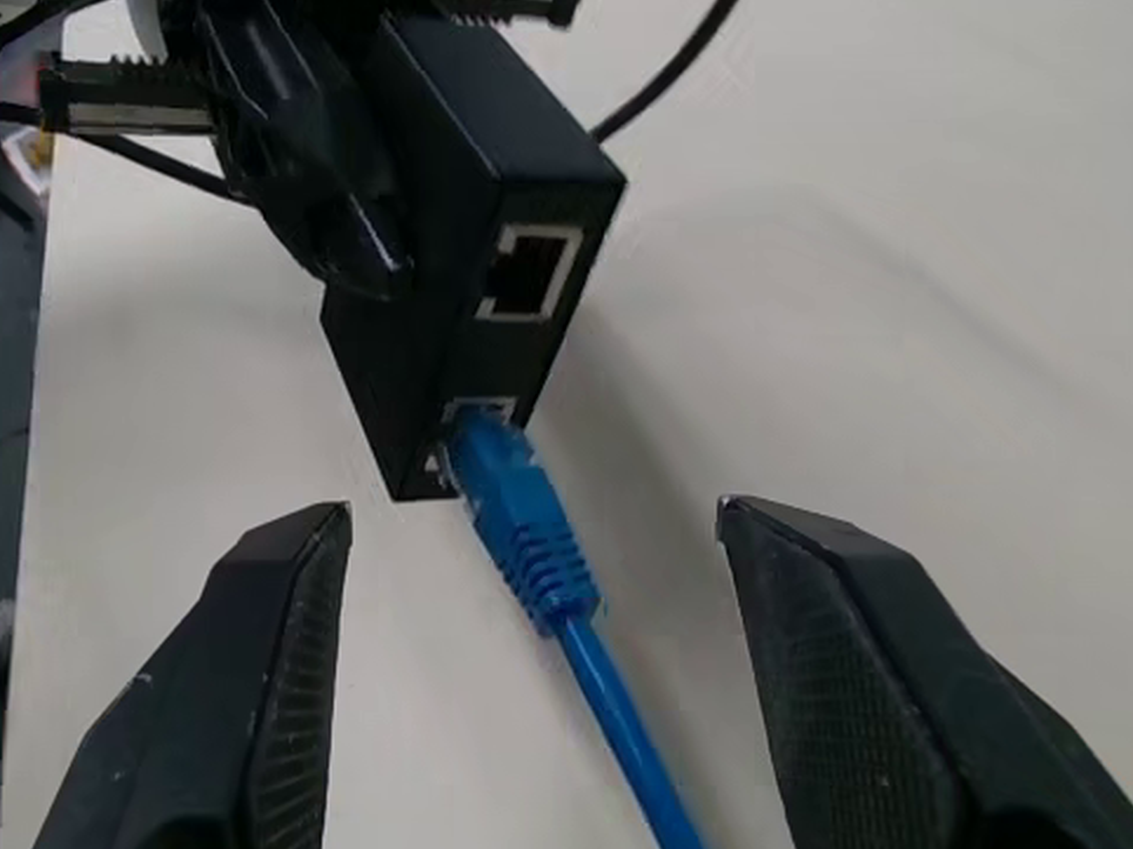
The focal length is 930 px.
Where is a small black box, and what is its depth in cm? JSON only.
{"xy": [513, 189], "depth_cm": 10.9}
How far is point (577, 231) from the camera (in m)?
0.116
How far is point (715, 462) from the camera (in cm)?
23.4
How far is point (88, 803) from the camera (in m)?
0.061
